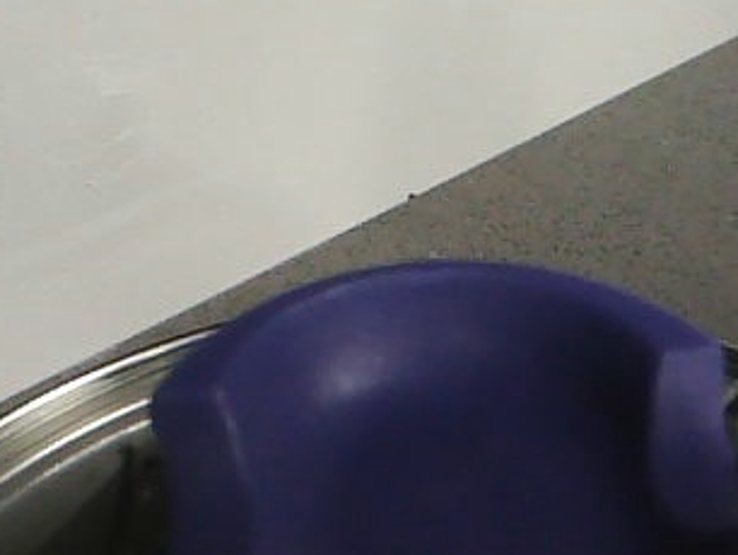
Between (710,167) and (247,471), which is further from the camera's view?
(710,167)

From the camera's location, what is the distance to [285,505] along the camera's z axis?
4.38 inches

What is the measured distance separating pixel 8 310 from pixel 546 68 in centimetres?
26.3

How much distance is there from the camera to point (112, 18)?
391mm

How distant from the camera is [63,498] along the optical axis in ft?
0.318

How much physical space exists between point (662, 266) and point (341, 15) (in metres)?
0.164

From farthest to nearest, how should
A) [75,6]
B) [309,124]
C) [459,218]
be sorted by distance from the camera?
1. [459,218]
2. [309,124]
3. [75,6]

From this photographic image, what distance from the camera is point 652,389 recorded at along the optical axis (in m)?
0.115

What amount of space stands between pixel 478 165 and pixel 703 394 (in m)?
0.434

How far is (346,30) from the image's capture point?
455mm

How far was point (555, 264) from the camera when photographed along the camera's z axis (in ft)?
1.578

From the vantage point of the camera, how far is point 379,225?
0.508 metres

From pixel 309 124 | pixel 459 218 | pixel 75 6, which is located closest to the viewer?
pixel 75 6

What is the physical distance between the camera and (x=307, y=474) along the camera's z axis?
0.115 m

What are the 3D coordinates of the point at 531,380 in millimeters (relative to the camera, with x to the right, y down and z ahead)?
(17, 11, 123)

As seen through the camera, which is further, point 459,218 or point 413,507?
point 459,218

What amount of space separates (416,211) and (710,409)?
40.3 centimetres

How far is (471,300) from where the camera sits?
0.418ft

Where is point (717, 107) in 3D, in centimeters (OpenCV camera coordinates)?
(17.4, -8.5, 57.8)

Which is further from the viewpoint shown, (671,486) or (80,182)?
(80,182)

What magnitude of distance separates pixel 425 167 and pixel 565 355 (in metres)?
0.401

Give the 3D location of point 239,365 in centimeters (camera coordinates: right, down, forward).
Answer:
(-1.2, 0.8, 11.6)

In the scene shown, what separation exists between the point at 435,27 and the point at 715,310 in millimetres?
161
